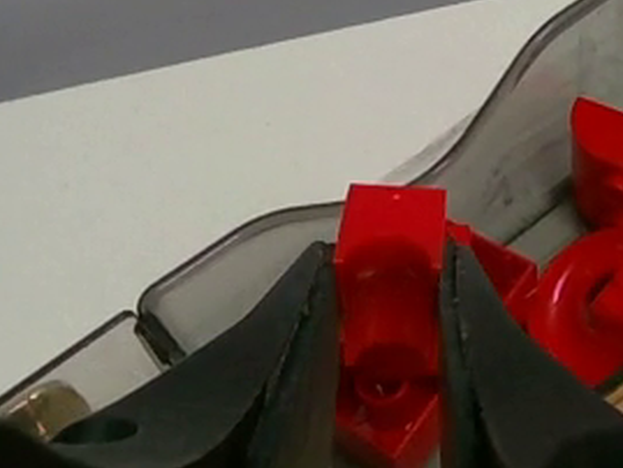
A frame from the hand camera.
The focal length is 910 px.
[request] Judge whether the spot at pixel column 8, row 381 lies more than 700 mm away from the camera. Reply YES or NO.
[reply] NO
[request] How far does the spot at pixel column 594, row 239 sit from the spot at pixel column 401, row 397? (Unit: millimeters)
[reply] The vector from the spot at pixel column 401, row 397 to the spot at pixel column 594, row 239 has a length of 71 mm.
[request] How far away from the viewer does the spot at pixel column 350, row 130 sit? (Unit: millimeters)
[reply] Seen from the camera, the spot at pixel column 350, row 130 lies at a depth of 309 mm.
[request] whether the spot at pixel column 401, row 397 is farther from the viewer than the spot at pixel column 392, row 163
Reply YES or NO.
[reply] NO
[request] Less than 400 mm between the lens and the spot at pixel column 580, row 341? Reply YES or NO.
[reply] YES
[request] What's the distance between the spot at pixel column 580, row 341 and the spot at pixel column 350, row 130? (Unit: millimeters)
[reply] Measured point to point, the spot at pixel column 580, row 341 and the spot at pixel column 350, row 130 are 115 mm apart.
